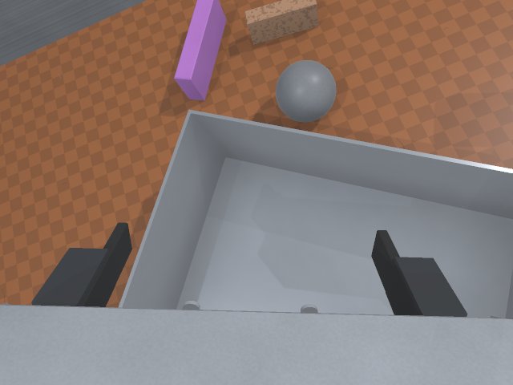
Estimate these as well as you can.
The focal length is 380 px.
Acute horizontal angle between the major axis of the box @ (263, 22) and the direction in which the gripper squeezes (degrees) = 11
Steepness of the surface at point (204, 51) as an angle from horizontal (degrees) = 90
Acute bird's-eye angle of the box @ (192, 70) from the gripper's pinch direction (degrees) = 79
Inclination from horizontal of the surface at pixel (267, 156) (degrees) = 90
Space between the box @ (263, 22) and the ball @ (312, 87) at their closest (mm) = 46
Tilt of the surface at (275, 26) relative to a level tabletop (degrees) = 90
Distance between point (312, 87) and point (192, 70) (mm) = 93
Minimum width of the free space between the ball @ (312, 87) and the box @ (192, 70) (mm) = 63
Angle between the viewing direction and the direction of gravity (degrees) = 20
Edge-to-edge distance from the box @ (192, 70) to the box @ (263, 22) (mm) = 25
